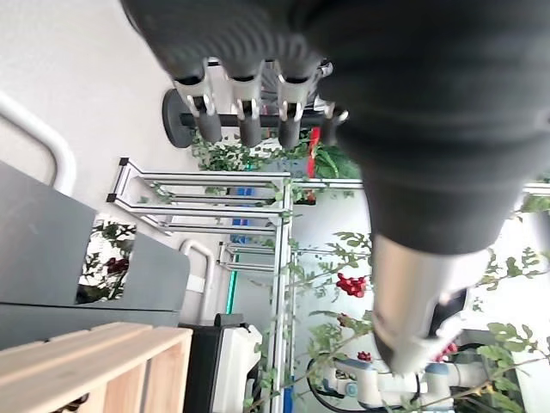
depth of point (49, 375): 25.2 cm
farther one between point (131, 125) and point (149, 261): point (131, 125)
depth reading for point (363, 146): 6.1 cm
